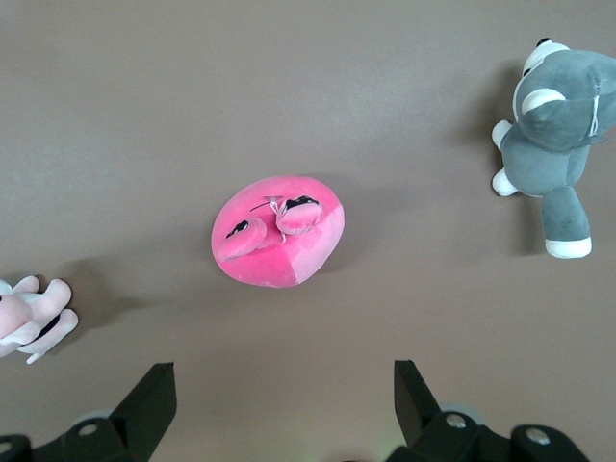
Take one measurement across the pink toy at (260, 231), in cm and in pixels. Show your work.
Real size ~ 17.1 cm
Endpoints: (213, 231), (342, 231)
Size in the image = 342 - 213 = 129 px
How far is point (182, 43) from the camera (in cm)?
54.2
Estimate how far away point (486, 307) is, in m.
0.608
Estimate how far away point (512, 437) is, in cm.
10.3
